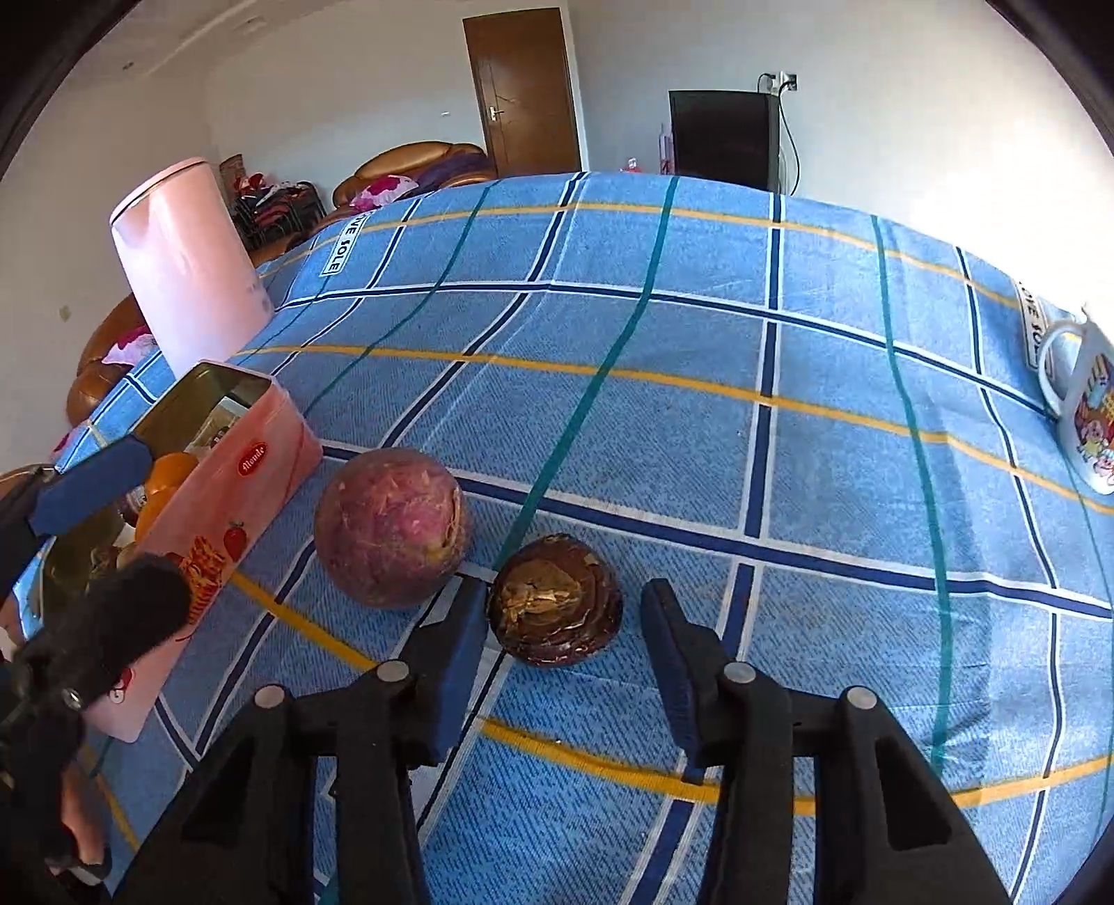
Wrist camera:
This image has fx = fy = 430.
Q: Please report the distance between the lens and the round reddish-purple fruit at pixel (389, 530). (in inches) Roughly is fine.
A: 4 in, roughly.
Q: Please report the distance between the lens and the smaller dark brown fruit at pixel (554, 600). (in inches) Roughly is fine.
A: 4 in, roughly.
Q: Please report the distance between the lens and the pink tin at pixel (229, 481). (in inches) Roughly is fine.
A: 6 in, roughly.
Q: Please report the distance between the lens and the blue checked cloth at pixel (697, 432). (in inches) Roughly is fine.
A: 7 in, roughly.
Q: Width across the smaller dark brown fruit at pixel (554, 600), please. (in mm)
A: Around 36 mm, I'd say.
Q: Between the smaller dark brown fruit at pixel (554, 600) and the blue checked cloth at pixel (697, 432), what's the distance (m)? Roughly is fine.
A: Straight line: 0.10 m.
